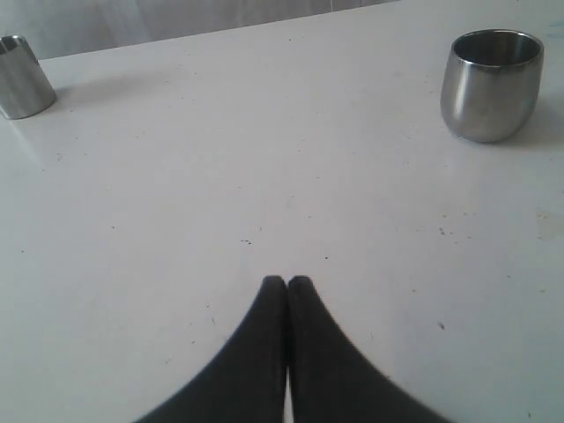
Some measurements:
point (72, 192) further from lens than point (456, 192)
Yes
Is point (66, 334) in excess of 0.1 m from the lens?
Yes
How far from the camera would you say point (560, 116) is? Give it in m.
Approximately 0.390 m
